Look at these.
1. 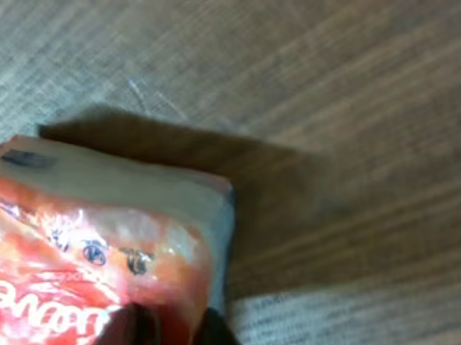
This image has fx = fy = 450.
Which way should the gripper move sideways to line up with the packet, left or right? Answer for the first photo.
left
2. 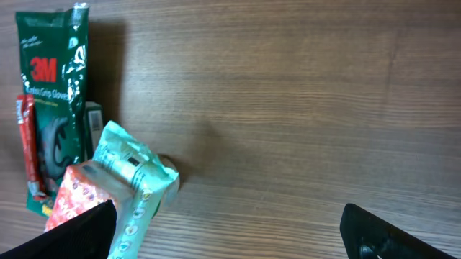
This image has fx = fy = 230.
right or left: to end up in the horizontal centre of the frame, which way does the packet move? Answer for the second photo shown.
right
